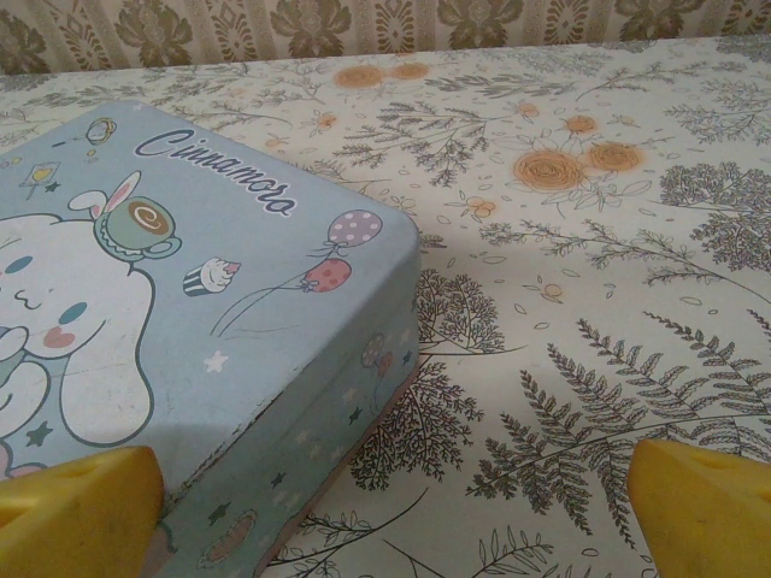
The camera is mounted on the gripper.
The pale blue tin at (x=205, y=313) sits 6.7 centimeters from the gripper's fingertips.
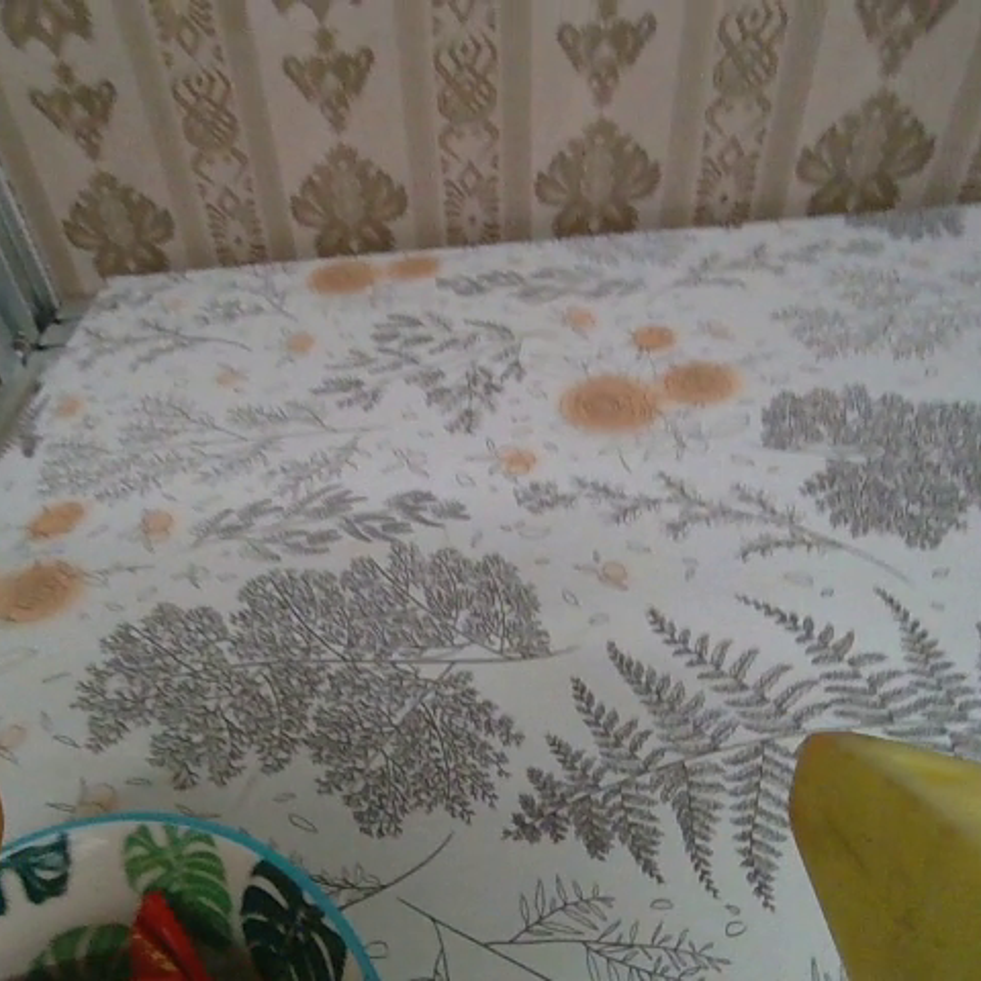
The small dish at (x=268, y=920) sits 9.0 centimeters from the gripper's fingertips.
